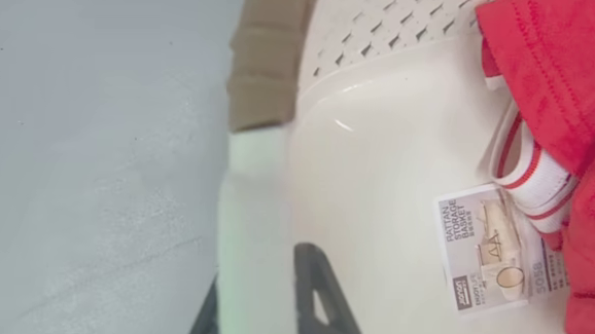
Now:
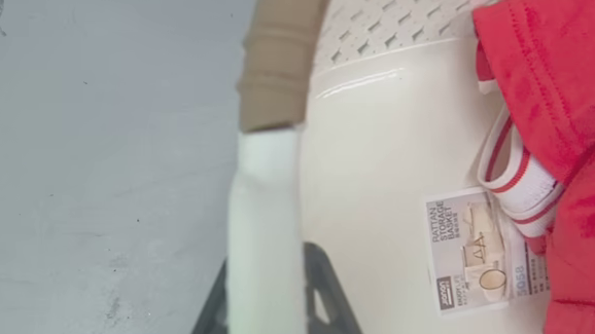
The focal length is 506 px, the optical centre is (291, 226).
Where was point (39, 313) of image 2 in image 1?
out of view
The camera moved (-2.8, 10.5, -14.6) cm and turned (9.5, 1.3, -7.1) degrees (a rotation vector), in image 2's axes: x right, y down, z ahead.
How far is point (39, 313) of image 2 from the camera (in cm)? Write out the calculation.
In image 1: out of view, so can't triangulate
Estimated depth ≈ 44.9 cm
